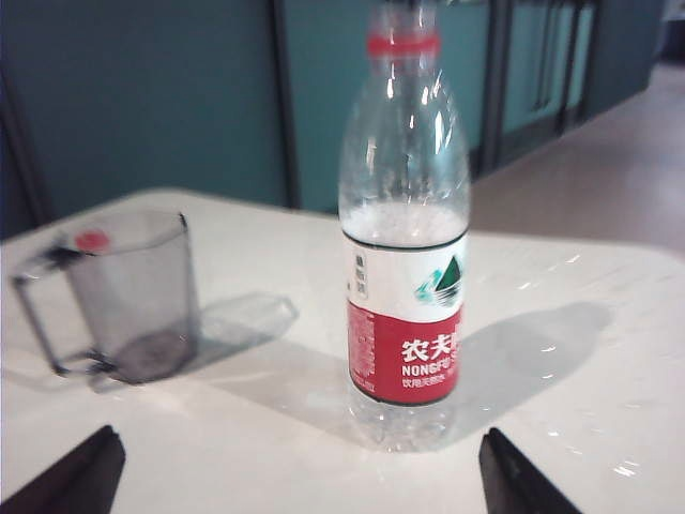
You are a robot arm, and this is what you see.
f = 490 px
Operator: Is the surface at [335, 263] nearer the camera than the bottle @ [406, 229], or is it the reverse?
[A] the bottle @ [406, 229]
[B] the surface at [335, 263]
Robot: [A] the bottle @ [406, 229]
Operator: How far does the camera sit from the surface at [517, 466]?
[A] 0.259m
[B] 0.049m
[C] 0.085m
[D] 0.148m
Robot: [C] 0.085m
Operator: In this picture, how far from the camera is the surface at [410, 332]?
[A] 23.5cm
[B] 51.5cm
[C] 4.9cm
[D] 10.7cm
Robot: [A] 23.5cm
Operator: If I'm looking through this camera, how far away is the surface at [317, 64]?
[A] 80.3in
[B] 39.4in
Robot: [A] 80.3in
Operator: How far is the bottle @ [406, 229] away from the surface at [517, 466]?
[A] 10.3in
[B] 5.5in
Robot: [B] 5.5in
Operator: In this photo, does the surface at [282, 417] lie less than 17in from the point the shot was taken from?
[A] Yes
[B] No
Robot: [A] Yes
